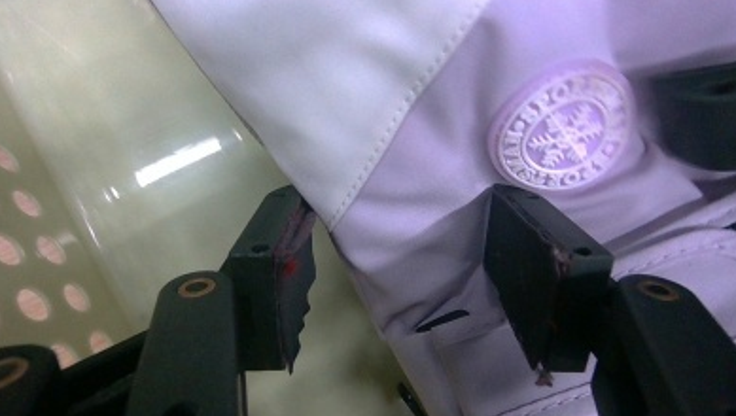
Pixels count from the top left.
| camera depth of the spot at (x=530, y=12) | 67 mm |
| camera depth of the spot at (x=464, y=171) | 82 mm |
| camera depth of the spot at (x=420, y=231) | 86 mm |
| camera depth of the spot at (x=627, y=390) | 59 mm |
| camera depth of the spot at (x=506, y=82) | 72 mm |
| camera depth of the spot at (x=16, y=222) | 105 mm |
